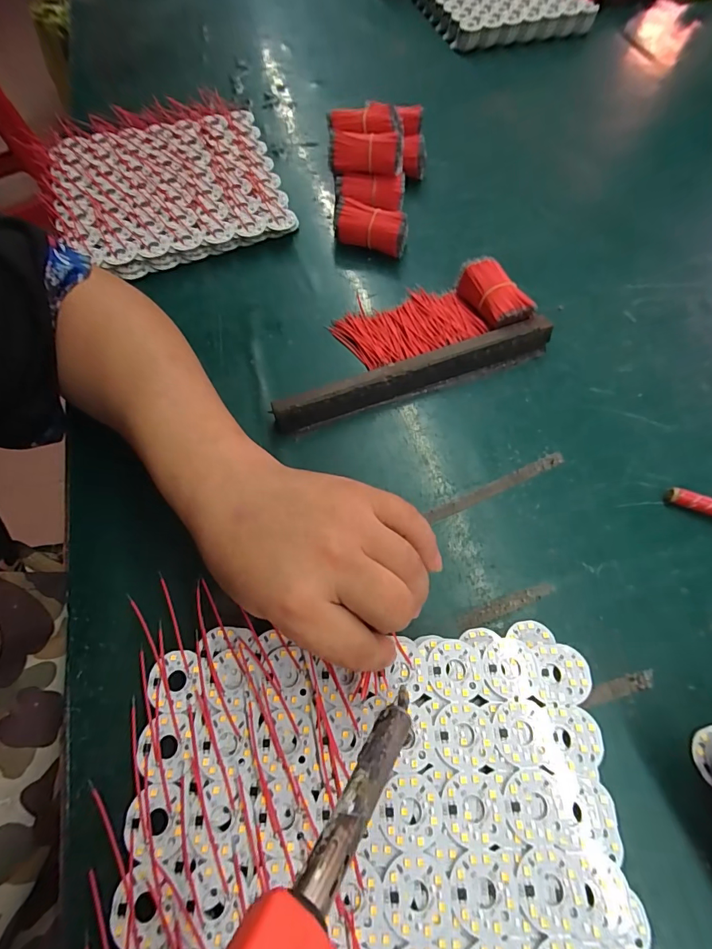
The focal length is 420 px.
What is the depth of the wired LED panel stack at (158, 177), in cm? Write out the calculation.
Edge pixels: (54, 224), (272, 159)
Real span ~ 23.9 cm
Apparent span = sqrt((272 - 54)**2 + (224 - 159)**2) = 227 px
Depth = focal length * real span / apparent span = 420 * 23.9 / 227 = 44.2 cm
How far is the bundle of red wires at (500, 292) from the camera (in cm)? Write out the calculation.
Edge pixels: (467, 263), (519, 321)
Real span ~ 6.7 cm
Apparent span = sqrt((519 - 467)**2 + (321 - 263)**2) = 78 px
Depth = focal length * real span / apparent span = 420 * 6.7 / 78 = 36.1 cm
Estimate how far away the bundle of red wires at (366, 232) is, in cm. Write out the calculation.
Edge pixels: (334, 218), (406, 236)
Real span ~ 7.2 cm
Apparent span = sqrt((406 - 334)**2 + (236 - 218)**2) = 74 px
Depth = focal length * real span / apparent span = 420 * 7.2 / 74 = 40.9 cm
